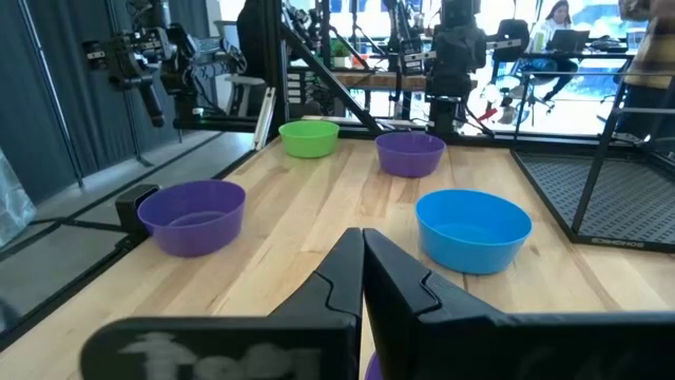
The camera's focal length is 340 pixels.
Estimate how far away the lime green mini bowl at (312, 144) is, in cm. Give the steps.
Real size ≈ 10.3 cm
Edges: (282, 139), (335, 139)
Size in pixels = 335 − 282 = 53 px
Depth = focal length × real size / size in pixels = 340 × 10.3 / 53 = 66.1 cm
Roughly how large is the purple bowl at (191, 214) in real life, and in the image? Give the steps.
Real size ≈ 10.1 cm
Edges: (148, 230), (243, 206)
Size in pixels = √((243 − 148)² + (230 − 206)²) = 98 px
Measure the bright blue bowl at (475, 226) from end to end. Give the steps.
Real size ≈ 11.6 cm
Edges: (418, 218), (523, 244)
Size in pixels = √((523 − 418)² + (244 − 218)²) = 108 px
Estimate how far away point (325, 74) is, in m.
0.724
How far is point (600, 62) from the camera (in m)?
3.413
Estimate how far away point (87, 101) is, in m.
2.563
